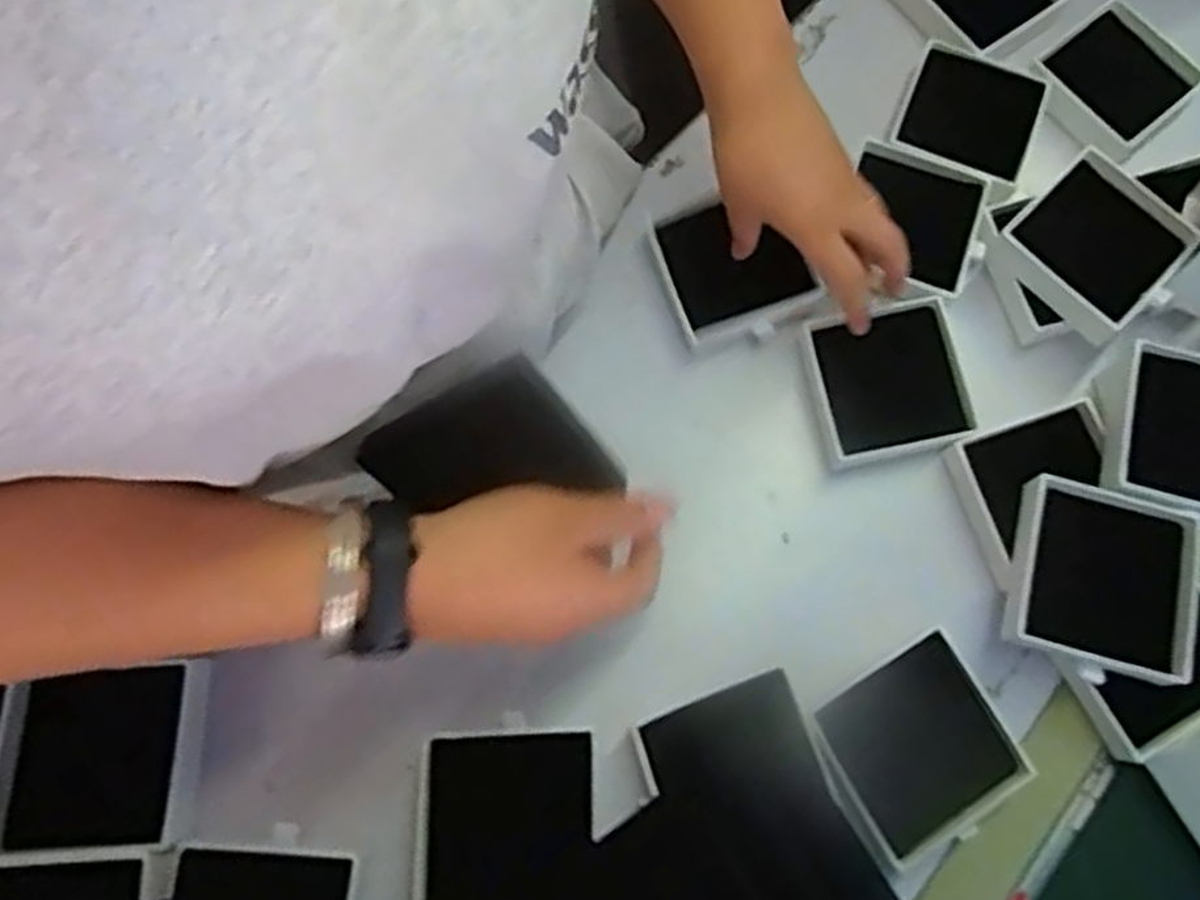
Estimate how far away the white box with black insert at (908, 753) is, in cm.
50.0
